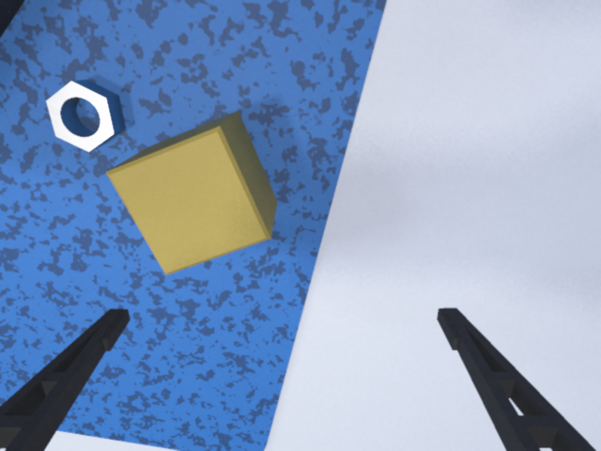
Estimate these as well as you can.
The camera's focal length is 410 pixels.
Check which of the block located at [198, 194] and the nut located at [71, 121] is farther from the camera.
nut
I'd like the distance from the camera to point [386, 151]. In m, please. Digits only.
0.15
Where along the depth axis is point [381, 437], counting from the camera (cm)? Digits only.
20
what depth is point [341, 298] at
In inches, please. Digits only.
7
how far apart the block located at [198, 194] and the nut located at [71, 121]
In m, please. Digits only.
0.06
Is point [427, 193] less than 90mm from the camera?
No
